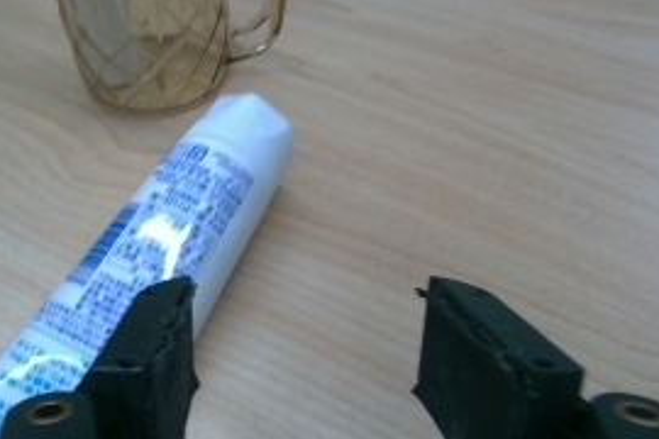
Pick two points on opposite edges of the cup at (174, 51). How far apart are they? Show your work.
Physical size ~ 9.0 cm
Edge pixels: (74, 51), (264, 51)
Size in the image = 264 - 74 = 190 px
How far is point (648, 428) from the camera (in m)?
0.062
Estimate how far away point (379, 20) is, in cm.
29.3
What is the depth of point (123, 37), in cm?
21.9
